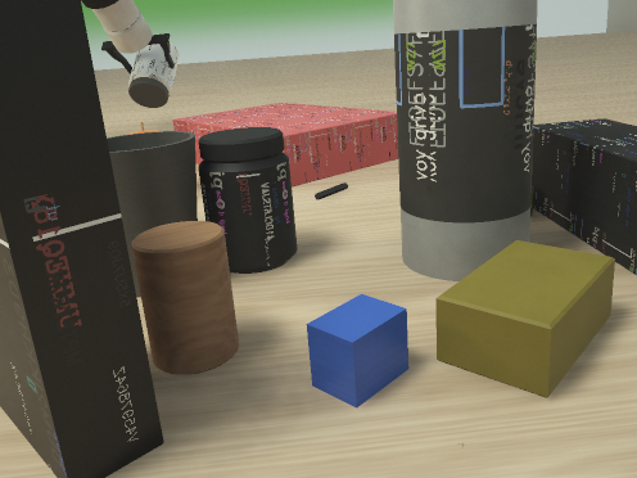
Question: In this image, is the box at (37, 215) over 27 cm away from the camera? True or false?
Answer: false

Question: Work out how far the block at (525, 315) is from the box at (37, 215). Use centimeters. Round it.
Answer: approx. 20 cm

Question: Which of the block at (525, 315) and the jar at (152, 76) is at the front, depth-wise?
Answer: the block

